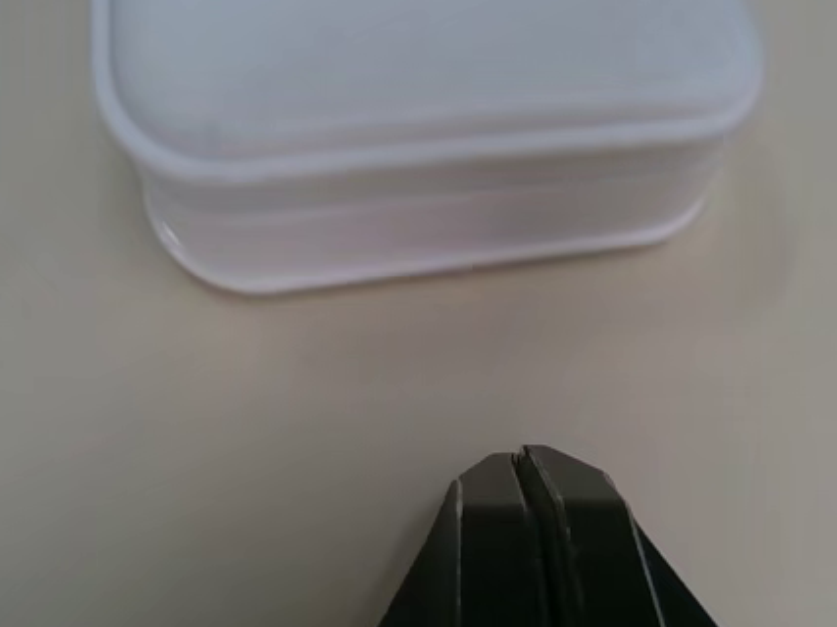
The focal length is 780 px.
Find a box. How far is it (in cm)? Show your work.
Position in the image: (424, 71)
Opposite edges: (100, 112), (747, 112)
Apparent size = 747 - 100 = 647 px
True size ~ 7.6 cm
Distance = focal length * true size / apparent size = 780 * 7.6 / 647 = 9.2 cm
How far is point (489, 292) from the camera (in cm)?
11.2
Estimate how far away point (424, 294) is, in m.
0.11
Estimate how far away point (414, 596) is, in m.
0.07
